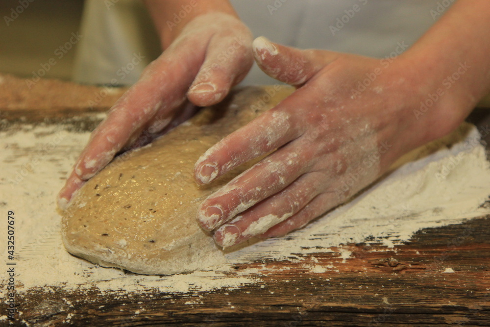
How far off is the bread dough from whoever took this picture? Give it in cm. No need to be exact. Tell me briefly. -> Approximately 36 centimetres.
